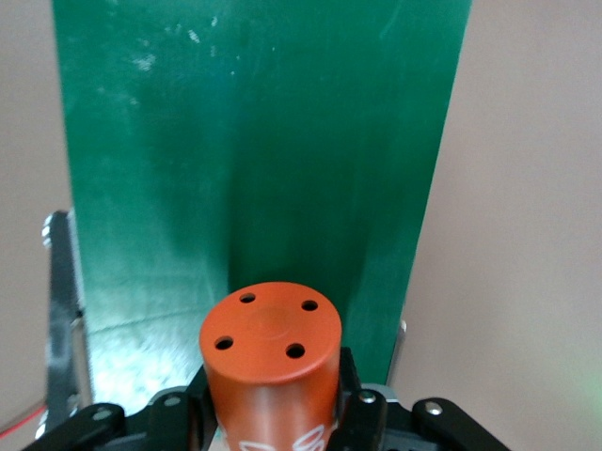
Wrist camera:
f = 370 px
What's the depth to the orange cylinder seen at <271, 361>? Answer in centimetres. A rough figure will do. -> 10 cm
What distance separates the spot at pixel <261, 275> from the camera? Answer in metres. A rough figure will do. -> 0.16 m
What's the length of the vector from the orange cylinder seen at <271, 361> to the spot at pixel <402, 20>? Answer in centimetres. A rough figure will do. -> 13 cm
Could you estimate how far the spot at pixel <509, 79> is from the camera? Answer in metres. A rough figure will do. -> 0.22 m
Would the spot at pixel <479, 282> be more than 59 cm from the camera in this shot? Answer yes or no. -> no
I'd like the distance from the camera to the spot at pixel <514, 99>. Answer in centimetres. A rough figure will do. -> 23 cm
